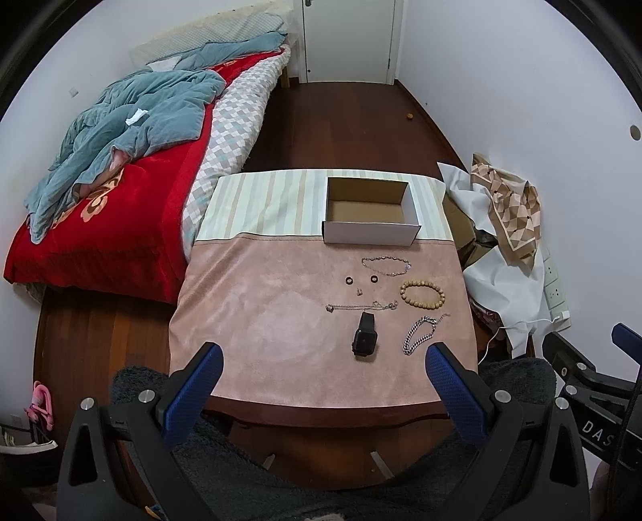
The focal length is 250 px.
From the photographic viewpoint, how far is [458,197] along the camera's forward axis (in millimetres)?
856

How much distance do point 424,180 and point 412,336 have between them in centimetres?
40.9

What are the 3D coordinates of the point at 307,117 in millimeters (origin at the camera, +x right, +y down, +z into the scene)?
(-115, -1113, 1516)

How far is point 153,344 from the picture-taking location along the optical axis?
81.5 centimetres

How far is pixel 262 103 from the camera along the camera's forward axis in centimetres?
84.9

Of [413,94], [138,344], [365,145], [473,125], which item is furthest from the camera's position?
[413,94]

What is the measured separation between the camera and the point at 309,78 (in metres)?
1.85

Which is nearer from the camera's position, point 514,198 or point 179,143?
point 179,143

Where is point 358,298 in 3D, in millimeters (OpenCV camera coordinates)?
(64, 48, 433)

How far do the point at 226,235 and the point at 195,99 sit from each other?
599 mm

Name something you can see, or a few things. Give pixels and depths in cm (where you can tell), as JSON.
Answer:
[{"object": "thick silver chain", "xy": [421, 334]}, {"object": "thin silver chain", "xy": [386, 265]}, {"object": "pink cloth", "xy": [257, 320], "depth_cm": 41.6}, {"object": "empty open cardboard box", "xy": [371, 217]}, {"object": "wooden bead bracelet", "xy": [422, 294]}, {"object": "black watch", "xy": [365, 338], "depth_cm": 35.5}]

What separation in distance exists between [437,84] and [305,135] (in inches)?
39.80

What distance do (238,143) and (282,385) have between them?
687 mm

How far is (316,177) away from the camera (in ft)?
1.88

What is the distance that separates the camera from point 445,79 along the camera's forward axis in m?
1.05

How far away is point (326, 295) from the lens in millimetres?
436

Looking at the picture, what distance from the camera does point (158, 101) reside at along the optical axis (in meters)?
0.66

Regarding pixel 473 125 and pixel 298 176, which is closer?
pixel 298 176
